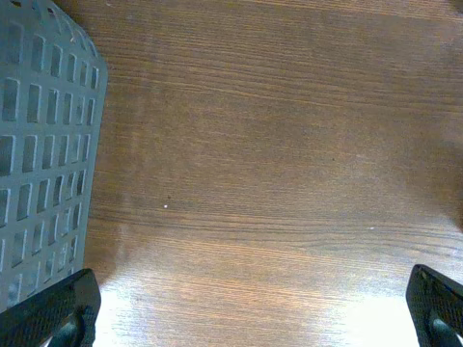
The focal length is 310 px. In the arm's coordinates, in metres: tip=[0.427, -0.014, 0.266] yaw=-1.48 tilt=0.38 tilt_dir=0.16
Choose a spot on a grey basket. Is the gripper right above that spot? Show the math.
Grey basket: pixel (26, 66)
Where the gripper would land: (261, 184)
Offset right in the image ≈ -0.162 m
Offset up in the image ≈ 0.096 m
Image right, in the arm's axes = (cos(yaw), sin(yaw)) = (cos(-1.48), sin(-1.48)) = (0.091, -0.996)
Image up, in the arm's axes = (-sin(yaw), cos(yaw)) = (0.996, 0.091)
Move = offset right × image right + offset up × image up = -0.162 × (0.091, -0.996) + 0.096 × (0.996, 0.091) = (0.081, 0.170) m
New position = tip + move = (0.427, -0.014) + (0.081, 0.170) = (0.508, 0.156) m
Distance to move = √(0.081² + 0.170²) = 0.188 m
Lined up (within 0.02 m)? 0.188 ≥ 0.02, so no
